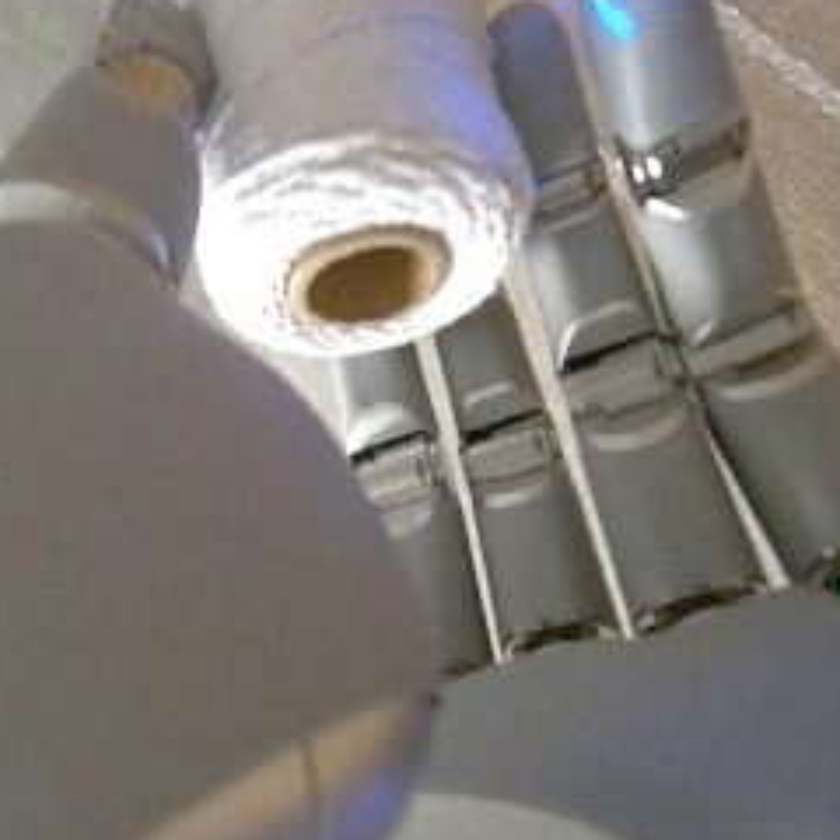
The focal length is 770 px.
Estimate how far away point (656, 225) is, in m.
0.108
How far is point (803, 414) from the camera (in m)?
0.097
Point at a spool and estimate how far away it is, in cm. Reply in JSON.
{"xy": [337, 138], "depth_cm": 10.0}
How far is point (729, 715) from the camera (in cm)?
6.1
